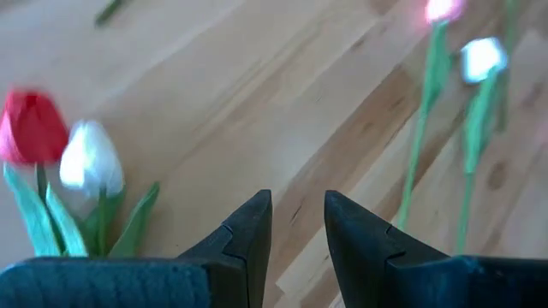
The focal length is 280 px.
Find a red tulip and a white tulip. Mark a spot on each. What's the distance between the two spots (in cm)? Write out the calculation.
Red tulip: at (32, 127), depth ≈ 15.5 cm
White tulip: at (90, 170), depth ≈ 15.1 cm
Difference across the image ≈ 4.3 cm
Depth difference = 15.5 − 15.1 = 0.4 cm
Straight-line distance = √(difference across the image² + depth difference²) = √(4.3² + 0.4²) = 4.3 cm
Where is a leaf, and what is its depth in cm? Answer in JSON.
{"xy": [124, 249], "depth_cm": 16.9}
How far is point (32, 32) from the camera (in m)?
0.185
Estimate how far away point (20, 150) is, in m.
0.147
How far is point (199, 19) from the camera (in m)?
0.219
